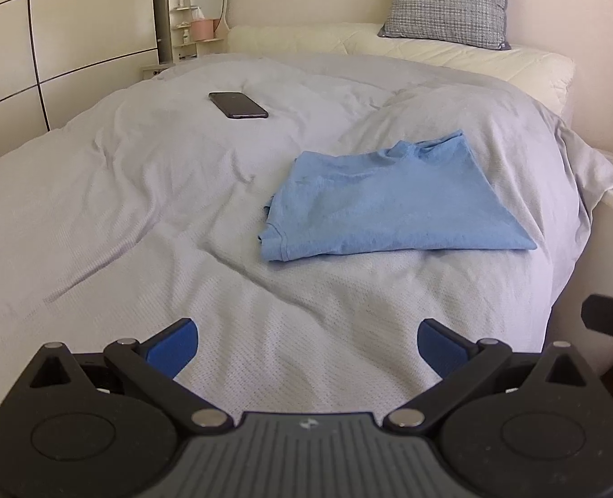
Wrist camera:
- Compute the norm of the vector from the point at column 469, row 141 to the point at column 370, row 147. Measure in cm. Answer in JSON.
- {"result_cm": 15.9}
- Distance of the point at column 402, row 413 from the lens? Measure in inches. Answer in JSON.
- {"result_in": 2.4}
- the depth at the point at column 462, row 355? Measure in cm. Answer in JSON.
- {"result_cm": 9.4}
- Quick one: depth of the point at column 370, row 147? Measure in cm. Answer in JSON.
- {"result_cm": 50.8}
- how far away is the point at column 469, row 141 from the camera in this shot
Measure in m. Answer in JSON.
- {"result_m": 0.453}
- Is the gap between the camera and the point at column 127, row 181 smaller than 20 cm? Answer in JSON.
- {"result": false}
